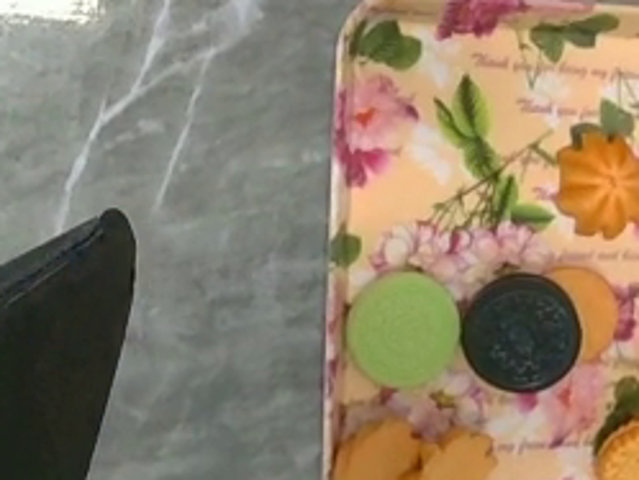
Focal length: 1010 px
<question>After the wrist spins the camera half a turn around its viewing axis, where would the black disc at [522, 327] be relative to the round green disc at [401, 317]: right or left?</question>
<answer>Left</answer>
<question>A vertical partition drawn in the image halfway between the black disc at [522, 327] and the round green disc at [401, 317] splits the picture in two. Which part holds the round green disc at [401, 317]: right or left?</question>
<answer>Left</answer>
